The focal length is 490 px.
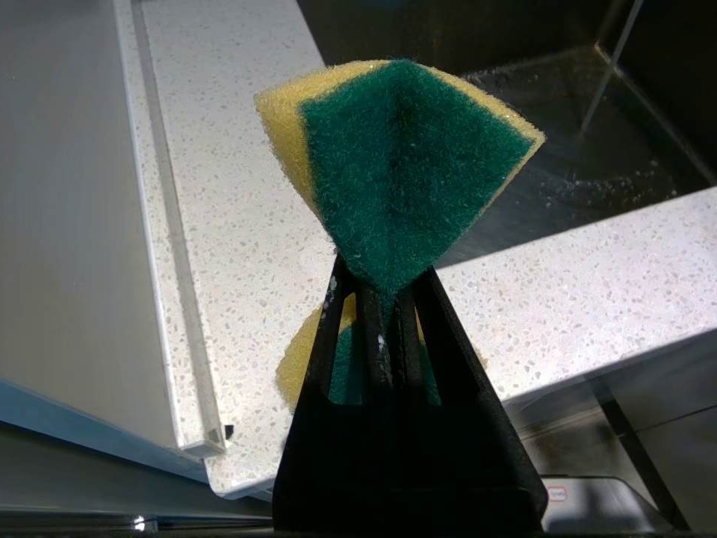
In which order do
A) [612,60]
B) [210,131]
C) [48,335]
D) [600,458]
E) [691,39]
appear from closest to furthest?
[48,335], [210,131], [691,39], [612,60], [600,458]

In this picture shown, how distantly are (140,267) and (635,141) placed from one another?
63.2 centimetres

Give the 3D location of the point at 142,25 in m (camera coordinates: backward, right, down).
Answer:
(-0.460, -0.209, -0.235)

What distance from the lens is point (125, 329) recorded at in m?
0.227

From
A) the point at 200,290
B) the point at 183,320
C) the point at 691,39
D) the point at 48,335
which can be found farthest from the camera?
the point at 691,39

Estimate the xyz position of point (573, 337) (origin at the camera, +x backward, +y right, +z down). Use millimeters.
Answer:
(-320, 139, 45)

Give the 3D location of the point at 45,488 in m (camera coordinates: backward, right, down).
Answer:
(-0.180, -0.121, 0.085)

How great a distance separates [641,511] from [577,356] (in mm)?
726

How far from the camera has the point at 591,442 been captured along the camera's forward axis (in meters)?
1.083

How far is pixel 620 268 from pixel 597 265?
0.051 ft

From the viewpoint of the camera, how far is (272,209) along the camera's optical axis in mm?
367

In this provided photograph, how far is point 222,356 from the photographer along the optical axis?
0.312m

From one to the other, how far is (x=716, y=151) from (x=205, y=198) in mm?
615

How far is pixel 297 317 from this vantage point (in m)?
0.325

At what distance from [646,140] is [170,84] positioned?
1.924 ft

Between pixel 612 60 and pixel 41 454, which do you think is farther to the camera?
pixel 612 60

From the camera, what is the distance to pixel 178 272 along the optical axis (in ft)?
0.996

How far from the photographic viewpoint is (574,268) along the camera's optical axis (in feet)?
1.124

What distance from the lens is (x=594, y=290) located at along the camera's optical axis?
1.100 ft

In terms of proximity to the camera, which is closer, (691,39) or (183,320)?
(183,320)

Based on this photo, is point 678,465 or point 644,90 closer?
point 644,90

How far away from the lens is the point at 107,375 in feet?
0.638

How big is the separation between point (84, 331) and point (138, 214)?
0.140 metres
